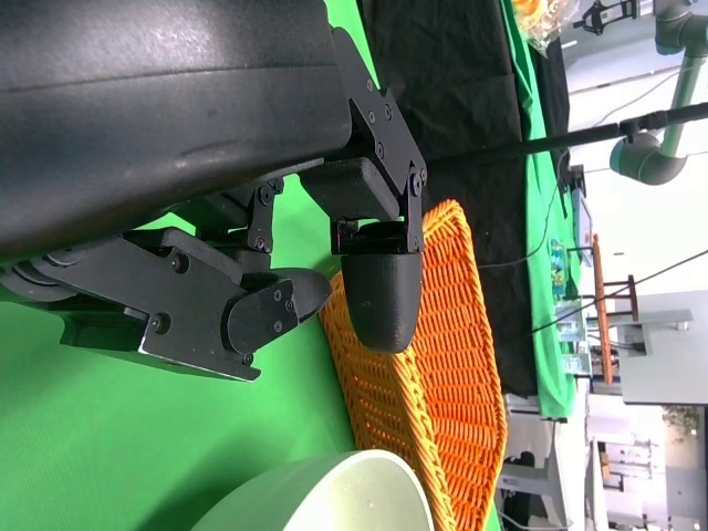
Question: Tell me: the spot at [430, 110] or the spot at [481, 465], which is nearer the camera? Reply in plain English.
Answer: In this photo, of the spot at [430, 110] and the spot at [481, 465], the one closer to the camera is the spot at [481, 465].

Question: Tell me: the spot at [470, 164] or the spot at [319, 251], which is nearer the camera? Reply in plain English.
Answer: In this photo, of the spot at [470, 164] and the spot at [319, 251], the one closer to the camera is the spot at [319, 251].

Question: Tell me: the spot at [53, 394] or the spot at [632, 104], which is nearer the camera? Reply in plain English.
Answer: In this photo, of the spot at [53, 394] and the spot at [632, 104], the one closer to the camera is the spot at [53, 394].

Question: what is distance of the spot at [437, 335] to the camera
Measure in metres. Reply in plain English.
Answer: From the lens, the spot at [437, 335] is about 0.468 m away.

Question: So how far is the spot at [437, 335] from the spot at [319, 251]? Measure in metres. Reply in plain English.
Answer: distance from the spot at [437, 335] to the spot at [319, 251] is roughly 0.182 m

